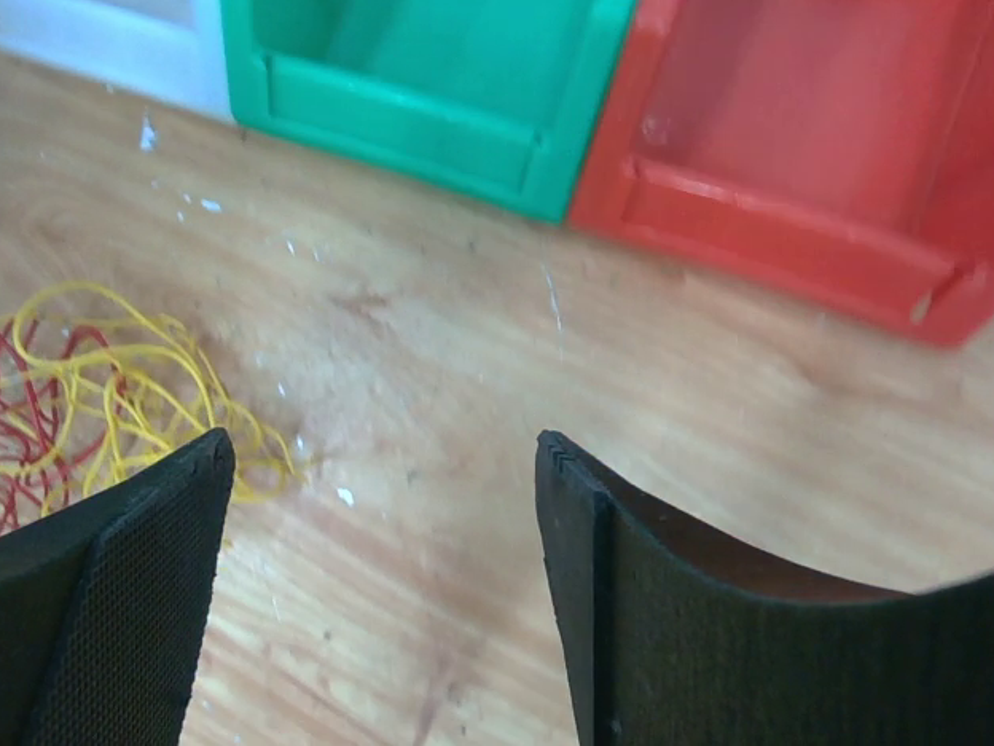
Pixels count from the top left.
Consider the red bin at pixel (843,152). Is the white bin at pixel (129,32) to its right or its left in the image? left
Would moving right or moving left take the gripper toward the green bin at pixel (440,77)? right
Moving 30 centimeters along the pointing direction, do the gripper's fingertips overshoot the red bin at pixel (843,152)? yes
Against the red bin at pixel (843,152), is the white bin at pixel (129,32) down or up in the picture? up
